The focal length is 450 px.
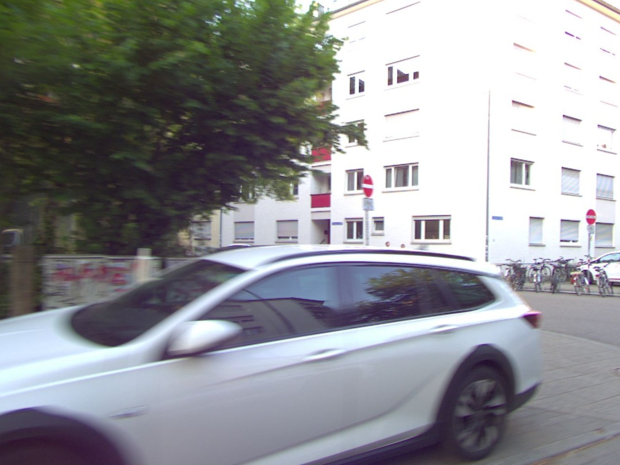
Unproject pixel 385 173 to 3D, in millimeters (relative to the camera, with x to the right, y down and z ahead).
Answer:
(4290, -3222, 25756)

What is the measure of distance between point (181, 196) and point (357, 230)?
2290 cm

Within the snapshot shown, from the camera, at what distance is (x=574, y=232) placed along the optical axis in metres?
25.5

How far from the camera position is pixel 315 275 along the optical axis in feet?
9.46

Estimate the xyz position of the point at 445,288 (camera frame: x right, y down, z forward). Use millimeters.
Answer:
(1009, 400, 3334)

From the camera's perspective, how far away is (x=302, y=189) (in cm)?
2894

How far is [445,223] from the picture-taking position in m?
27.2

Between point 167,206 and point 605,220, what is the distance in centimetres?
2881

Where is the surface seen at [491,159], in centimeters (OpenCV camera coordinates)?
(873, -335, 2173)

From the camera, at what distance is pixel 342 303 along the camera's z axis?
9.40 feet

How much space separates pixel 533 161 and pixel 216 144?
20929 millimetres

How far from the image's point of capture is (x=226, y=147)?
7.32m

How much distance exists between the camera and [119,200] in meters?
7.00

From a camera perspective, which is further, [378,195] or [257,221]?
[257,221]

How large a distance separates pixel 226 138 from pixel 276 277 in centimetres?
483

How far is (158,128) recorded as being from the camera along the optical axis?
25.1 feet

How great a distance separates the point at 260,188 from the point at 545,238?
1809cm

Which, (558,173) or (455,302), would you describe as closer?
(455,302)

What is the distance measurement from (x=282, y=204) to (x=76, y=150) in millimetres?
23710

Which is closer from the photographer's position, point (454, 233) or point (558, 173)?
point (454, 233)

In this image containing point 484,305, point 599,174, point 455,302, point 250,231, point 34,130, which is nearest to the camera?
point 455,302

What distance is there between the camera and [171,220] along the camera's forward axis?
7.13m

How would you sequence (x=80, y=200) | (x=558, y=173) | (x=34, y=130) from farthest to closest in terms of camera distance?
(x=558, y=173) > (x=80, y=200) > (x=34, y=130)
